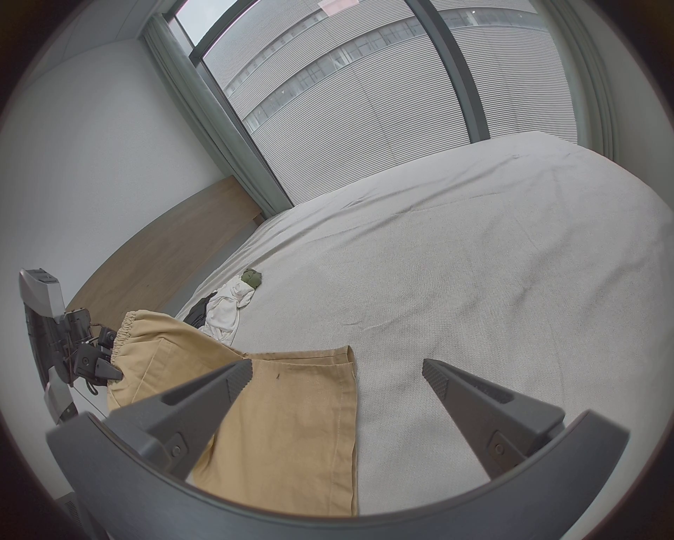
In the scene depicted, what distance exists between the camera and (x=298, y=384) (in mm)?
226

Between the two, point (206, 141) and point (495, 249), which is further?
point (206, 141)

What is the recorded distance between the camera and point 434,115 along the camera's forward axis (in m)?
0.77

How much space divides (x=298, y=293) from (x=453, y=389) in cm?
35.9

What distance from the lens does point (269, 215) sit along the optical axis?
1.41 meters

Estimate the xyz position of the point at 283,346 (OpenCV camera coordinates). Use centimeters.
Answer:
(-9.3, 13.1, 29.9)

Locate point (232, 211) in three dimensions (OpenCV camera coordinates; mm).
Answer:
(-757, -430, 1184)

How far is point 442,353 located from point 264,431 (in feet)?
0.81

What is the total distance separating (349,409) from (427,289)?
0.18m

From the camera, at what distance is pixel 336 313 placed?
0.970 ft

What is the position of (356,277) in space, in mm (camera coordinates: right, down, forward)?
(38, 11, 340)

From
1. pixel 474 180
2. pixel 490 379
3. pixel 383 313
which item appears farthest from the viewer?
pixel 474 180

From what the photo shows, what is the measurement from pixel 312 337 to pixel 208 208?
1236mm

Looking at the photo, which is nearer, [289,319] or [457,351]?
[457,351]

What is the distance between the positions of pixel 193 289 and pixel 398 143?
1.49m

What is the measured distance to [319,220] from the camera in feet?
2.27

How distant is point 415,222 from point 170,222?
124.4cm

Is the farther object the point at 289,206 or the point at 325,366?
the point at 289,206

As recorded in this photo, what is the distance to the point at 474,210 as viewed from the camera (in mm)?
310

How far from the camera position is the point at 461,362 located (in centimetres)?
14.9

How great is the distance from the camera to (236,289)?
50.1cm

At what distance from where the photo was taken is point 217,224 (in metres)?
1.08

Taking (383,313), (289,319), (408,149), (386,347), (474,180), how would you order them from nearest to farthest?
(386,347) < (383,313) < (289,319) < (474,180) < (408,149)
